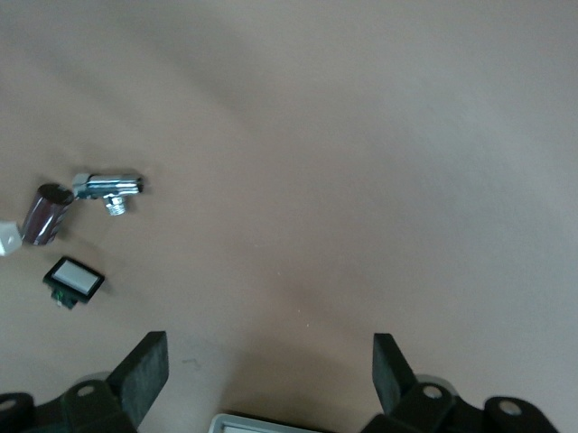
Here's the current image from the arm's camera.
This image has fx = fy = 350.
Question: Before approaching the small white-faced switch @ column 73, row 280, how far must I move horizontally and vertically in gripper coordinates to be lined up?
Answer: 22.2cm left, 2.0cm down

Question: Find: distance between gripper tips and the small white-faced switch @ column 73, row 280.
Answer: 30.2cm

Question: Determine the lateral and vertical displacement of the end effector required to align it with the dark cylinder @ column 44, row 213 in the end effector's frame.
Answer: 22.2cm left, 5.4cm up

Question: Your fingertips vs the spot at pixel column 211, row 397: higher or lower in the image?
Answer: higher

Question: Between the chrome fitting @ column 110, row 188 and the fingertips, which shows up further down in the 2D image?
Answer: the fingertips

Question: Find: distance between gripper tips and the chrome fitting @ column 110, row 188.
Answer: 23.3cm

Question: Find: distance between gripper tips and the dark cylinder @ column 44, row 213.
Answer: 28.2cm

